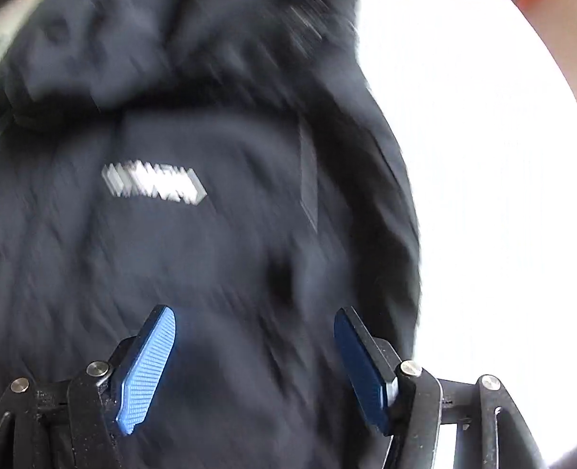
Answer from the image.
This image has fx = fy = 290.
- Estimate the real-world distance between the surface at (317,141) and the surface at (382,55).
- 6.9 inches
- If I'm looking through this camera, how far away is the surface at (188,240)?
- 8.1 inches
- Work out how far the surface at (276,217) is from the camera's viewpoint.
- 8.3 inches
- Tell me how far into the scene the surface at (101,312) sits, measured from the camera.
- 7.5 inches
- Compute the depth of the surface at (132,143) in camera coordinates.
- 8.8 inches
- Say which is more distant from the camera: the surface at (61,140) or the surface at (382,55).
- the surface at (382,55)
